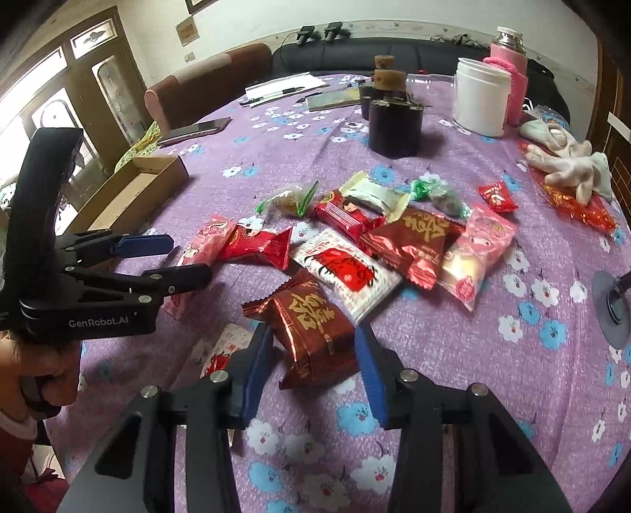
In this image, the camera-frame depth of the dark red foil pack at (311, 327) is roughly 0.111 meters.
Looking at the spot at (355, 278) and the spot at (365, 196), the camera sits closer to the spot at (355, 278).
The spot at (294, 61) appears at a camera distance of 1.125 meters.
